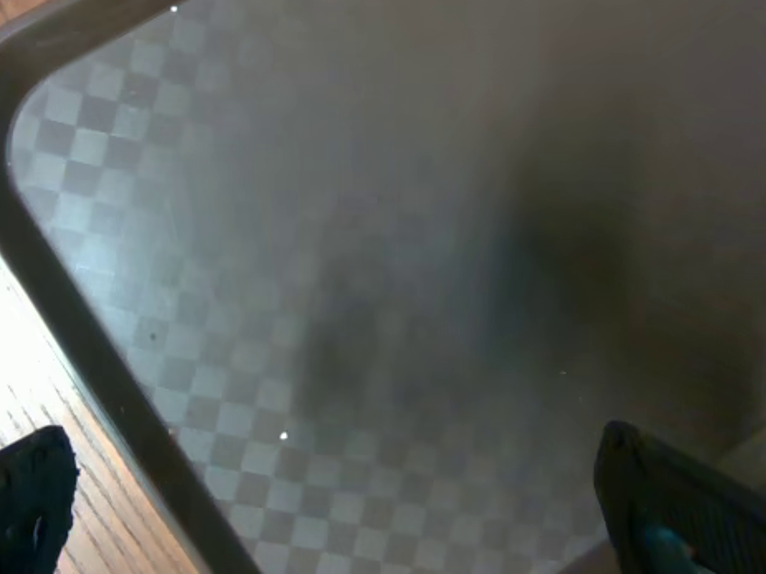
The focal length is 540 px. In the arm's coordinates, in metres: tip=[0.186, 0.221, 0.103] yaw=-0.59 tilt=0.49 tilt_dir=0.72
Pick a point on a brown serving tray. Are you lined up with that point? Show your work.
Brown serving tray: at (376, 227)
Spot straight below the gripper: (283, 376)
Offset right in the picture ≈ 0.035 m
Offset up in the picture ≈ 0.057 m
Picture right, in the arm's axes = (cos(yaw), sin(yaw)) = (cos(-0.59), sin(-0.59)) = (0.831, -0.556)
Picture up, in the arm's axes = (-sin(yaw), cos(yaw)) = (0.556, 0.831)
Move = offset right * picture right + offset up * picture up = 0.035 * (0.831, -0.556) + 0.057 * (0.556, 0.831) = (0.061, 0.028) m
Target = tip + move = (0.186, 0.221) + (0.061, 0.028) = (0.247, 0.249) m
Length of the move = sqrt(0.061^2 + 0.028^2) = 0.067 m
Lined up (within 0.02 m)? 0.067 >= 0.02, so no
